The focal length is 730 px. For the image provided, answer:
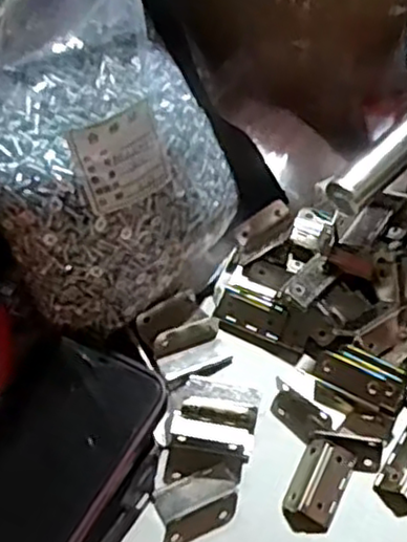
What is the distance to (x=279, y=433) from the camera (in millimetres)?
392

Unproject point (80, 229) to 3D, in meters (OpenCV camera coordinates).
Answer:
(-0.060, -0.020, 0.368)

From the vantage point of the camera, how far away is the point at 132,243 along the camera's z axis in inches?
15.02

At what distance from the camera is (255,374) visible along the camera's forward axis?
41.6 centimetres

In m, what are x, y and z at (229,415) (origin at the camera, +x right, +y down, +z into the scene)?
(0.014, 0.079, 0.393)

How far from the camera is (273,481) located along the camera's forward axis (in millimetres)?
378

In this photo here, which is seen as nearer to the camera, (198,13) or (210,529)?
(210,529)

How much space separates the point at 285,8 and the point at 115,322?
214 millimetres

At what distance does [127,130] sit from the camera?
345mm

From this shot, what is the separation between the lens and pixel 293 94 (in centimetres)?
48.2

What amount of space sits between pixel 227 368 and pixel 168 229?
0.088 metres

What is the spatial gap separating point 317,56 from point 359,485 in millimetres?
264

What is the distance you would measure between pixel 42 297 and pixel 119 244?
5.7 centimetres

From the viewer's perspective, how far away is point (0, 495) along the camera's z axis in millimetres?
413

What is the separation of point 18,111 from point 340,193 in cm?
15.9

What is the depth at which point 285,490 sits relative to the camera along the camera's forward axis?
0.375 meters

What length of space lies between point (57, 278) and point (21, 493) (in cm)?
13.3

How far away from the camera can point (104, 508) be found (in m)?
0.355

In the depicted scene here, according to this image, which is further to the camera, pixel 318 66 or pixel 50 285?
pixel 318 66

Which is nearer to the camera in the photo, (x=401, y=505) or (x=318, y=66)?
(x=401, y=505)

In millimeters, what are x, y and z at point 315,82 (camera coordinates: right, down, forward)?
(72, -121, 476)
